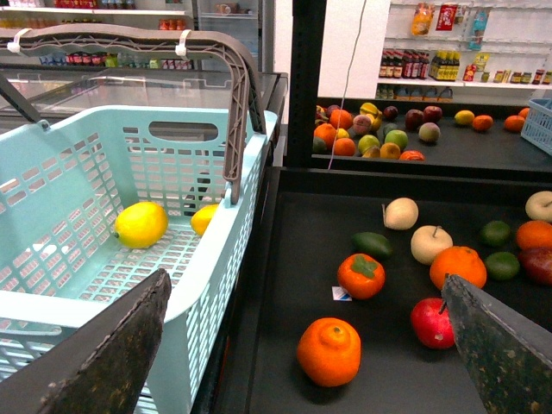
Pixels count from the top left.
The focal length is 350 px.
Input: What gripper opening do I need for the lemon (cm)? Digits only.
Output: 7.6
Input: What distance is the lemon from the camera at (cm)? Digits only.
Output: 49.1
